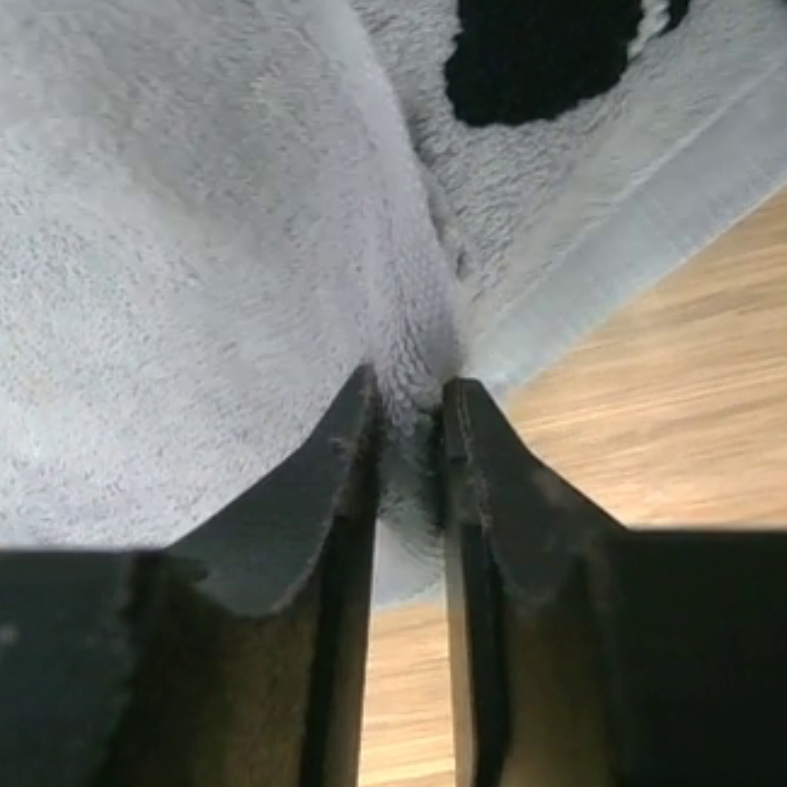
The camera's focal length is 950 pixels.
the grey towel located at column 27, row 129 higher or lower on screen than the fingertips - higher
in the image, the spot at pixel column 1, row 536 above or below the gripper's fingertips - below
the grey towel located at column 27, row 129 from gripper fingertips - 3.3in
